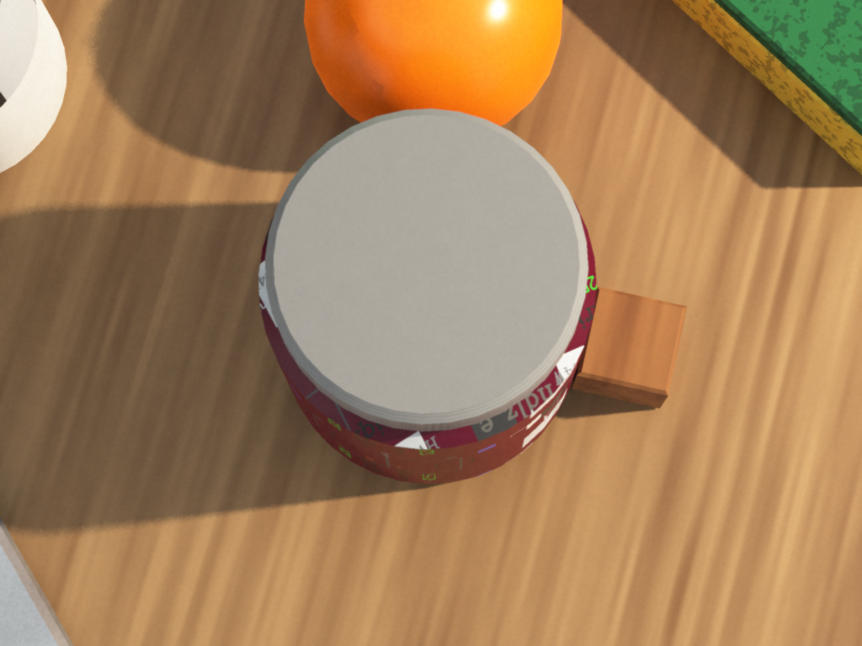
the block at (630, 348) → the jar at (428, 293) length: 0.087 m
estimated 3D distance, point (696, 397) to point (402, 125): 0.129 m
depth to the jar at (428, 293): 0.449 m
farther from lens, the block at (630, 348) or point (546, 320): The block at (630, 348)
true distance point (336, 171) to point (246, 29): 0.119 m
distance from camera to point (696, 397): 0.540 m
camera-to-point (246, 29) distance: 0.560 m
